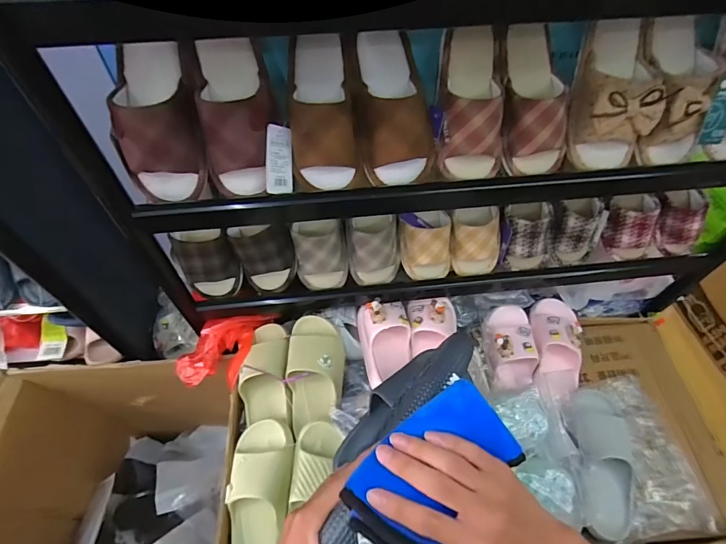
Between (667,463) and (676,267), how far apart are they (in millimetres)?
451

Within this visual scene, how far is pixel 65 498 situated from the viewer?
49.60 inches

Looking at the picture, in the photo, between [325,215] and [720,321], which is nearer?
[325,215]

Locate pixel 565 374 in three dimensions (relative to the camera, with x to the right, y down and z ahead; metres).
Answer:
(0.362, 0.183, 0.726)

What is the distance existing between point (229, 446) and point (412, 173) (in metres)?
0.57

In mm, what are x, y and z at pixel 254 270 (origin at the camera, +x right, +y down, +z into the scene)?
(-203, -2, 759)

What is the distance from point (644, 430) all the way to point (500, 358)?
0.32m

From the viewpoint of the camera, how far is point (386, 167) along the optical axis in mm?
590

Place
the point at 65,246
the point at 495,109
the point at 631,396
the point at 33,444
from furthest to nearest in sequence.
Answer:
the point at 33,444 > the point at 631,396 > the point at 65,246 > the point at 495,109

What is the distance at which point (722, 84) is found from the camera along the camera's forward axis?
0.54 meters

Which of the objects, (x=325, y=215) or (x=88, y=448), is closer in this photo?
(x=325, y=215)

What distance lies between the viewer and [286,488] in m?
0.67

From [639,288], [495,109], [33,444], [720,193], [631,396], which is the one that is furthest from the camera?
[720,193]

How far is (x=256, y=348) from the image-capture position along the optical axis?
77.3 cm

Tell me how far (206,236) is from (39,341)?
55.3 centimetres

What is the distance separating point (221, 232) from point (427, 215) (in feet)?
1.30

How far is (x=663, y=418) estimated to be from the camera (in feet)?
2.75

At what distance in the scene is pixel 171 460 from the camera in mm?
1231

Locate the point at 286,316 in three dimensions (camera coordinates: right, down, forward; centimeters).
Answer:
(-16.1, 9.4, 85.3)

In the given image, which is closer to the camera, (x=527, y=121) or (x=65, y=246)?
(x=527, y=121)

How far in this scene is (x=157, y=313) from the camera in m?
1.04

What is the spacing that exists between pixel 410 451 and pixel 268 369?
46.1 cm

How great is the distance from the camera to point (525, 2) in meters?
0.54
